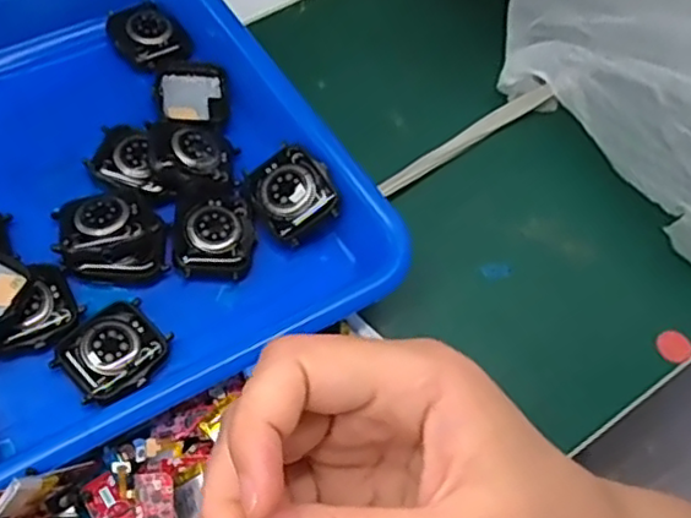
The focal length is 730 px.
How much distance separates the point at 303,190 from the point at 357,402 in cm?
17.6

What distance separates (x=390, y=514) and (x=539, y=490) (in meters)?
0.04

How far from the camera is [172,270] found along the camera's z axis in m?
0.33

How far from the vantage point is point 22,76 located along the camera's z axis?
378mm

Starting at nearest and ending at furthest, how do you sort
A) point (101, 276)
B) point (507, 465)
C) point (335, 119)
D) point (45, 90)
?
point (507, 465) → point (101, 276) → point (45, 90) → point (335, 119)

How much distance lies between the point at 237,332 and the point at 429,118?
183 millimetres

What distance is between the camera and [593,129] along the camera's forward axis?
41.7 cm

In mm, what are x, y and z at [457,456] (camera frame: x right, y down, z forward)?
(28, 51, 190)

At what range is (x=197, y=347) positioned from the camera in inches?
12.26

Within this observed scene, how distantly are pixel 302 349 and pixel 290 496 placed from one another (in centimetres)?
5.9

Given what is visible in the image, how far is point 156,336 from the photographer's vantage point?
30.3 centimetres

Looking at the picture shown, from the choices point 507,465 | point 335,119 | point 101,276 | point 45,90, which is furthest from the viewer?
point 335,119

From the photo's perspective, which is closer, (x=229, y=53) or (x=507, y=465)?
(x=507, y=465)

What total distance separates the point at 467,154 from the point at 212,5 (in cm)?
15.7

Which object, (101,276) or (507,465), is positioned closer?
(507,465)

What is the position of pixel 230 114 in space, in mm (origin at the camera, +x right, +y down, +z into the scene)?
(-60, -73, 383)

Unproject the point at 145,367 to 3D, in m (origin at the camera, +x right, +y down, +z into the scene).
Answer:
(-0.083, 0.045, 0.295)

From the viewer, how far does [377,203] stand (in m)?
0.35

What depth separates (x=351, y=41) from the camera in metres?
0.44

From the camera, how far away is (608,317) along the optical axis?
0.39 m

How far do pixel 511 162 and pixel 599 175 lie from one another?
43 millimetres

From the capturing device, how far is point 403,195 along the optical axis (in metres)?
0.41
